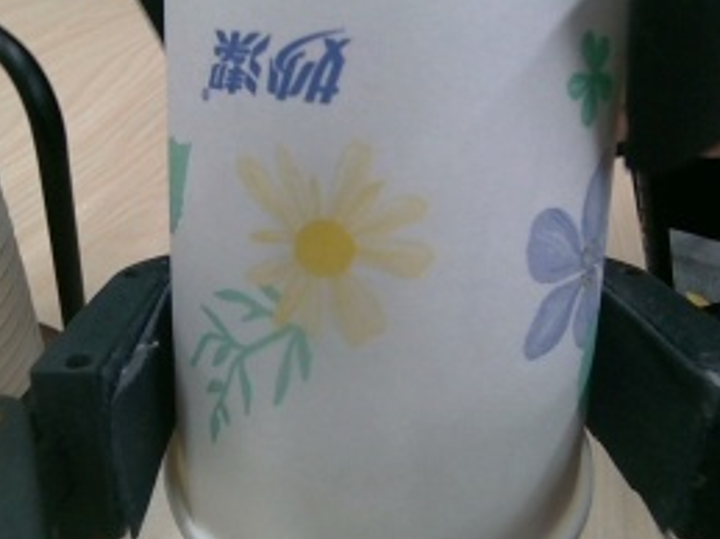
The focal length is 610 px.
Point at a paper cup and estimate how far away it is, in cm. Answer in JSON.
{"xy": [396, 54], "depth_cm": 5.0}
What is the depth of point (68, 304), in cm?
15.6
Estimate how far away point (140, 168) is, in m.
0.331
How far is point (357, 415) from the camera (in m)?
0.058
